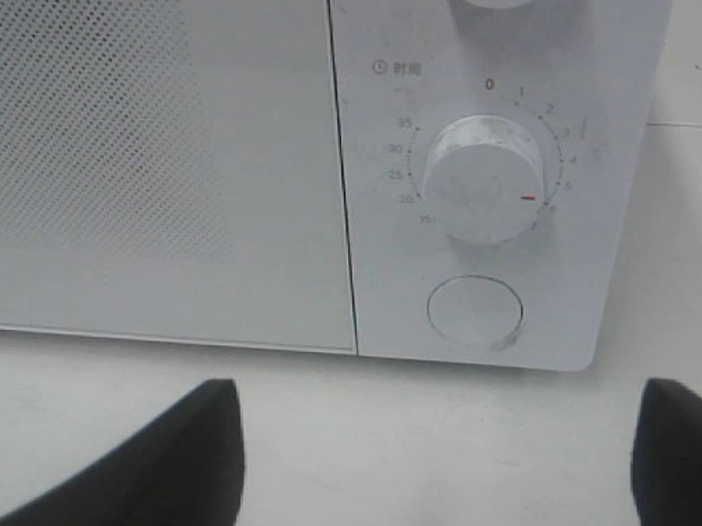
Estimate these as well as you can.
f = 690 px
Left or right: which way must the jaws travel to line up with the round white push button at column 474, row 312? Right.
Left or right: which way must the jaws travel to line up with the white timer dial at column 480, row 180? Right.
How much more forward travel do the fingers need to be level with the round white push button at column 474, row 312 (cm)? 13.1 centimetres.
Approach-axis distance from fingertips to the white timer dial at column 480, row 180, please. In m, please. 0.096 metres.
